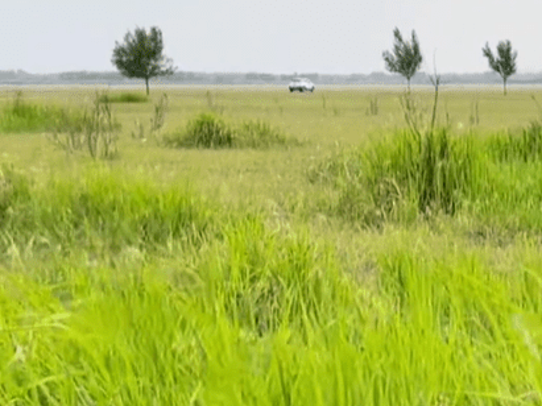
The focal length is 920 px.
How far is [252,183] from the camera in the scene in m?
7.77

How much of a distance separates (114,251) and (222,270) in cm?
199

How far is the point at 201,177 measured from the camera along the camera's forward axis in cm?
839

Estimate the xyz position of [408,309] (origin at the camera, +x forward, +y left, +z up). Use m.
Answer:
(2.55, -0.38, -0.30)

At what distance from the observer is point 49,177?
21.9 feet

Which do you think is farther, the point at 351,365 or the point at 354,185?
the point at 354,185

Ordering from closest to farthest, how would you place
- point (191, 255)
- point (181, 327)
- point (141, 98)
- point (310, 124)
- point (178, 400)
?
1. point (178, 400)
2. point (181, 327)
3. point (191, 255)
4. point (310, 124)
5. point (141, 98)

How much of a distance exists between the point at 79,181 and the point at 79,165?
258cm

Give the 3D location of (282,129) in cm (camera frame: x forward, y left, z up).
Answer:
(1569, -23, 123)

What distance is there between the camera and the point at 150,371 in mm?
2049

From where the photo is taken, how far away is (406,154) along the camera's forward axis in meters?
6.26

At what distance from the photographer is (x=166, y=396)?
6.19 feet

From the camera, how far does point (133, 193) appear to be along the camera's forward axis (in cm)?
564

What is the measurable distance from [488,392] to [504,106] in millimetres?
32840

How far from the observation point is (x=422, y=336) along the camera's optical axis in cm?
205

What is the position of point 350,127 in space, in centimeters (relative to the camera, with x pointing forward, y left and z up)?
(1721, -149, 142)

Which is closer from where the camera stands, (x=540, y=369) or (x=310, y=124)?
(x=540, y=369)

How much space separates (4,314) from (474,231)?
328 centimetres

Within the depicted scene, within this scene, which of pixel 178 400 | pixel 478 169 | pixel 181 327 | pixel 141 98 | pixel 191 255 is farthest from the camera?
pixel 141 98

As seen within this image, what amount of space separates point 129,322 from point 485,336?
866 millimetres

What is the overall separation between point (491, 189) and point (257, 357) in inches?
167

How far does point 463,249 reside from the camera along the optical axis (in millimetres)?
4192

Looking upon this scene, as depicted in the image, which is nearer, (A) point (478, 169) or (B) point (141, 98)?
(A) point (478, 169)
